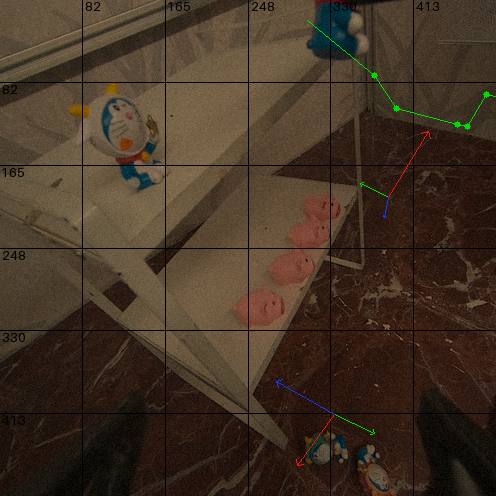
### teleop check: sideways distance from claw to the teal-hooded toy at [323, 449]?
Something like 5.0 centimetres to the right.

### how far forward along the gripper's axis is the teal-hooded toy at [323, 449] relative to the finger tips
12.7 centimetres in the pointing direction.

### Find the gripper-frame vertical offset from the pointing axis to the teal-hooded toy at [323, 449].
The teal-hooded toy at [323, 449] is 25.0 centimetres down.

